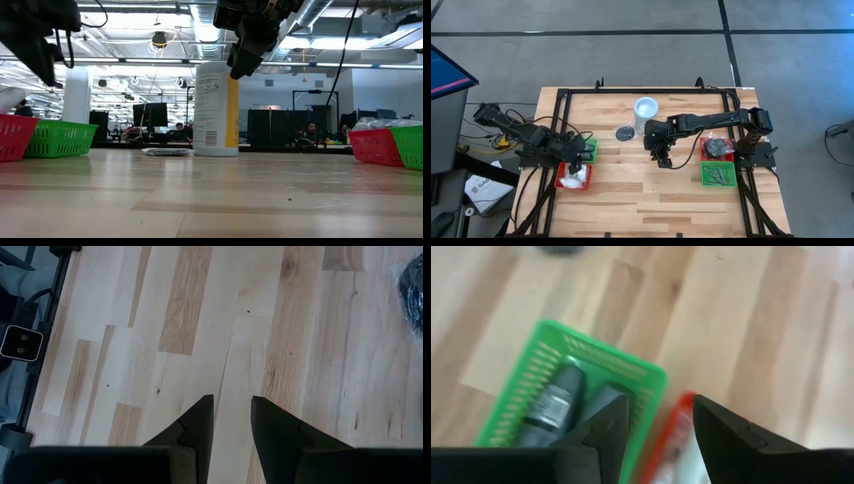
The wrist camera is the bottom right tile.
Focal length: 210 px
- How much lateral travel brings the tool tip in line with the green basket near column 628, row 368 (centimetres)? Number only. Count right as positive.
= -2.4
- How far ahead of your fingertips is the green basket near column 628, row 368, counting only the way the gripper faces (centimetres)? Number only.
= 8.4
